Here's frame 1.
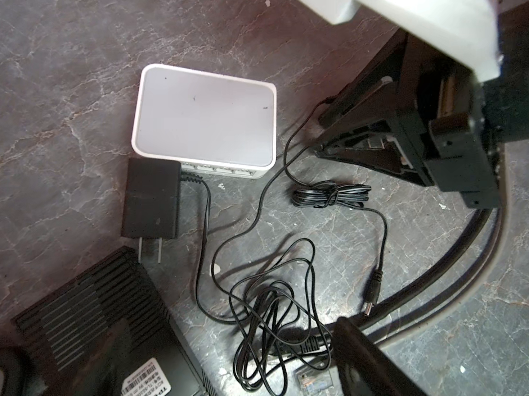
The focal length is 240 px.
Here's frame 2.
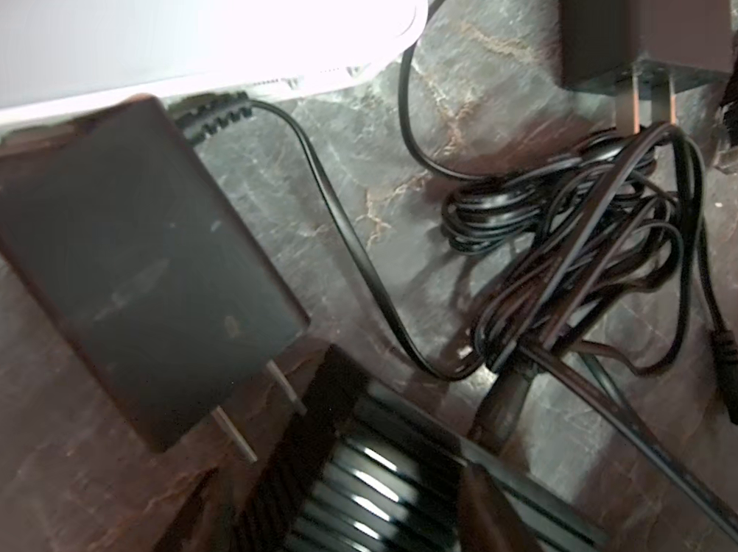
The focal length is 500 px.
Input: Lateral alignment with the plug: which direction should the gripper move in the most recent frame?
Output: Right
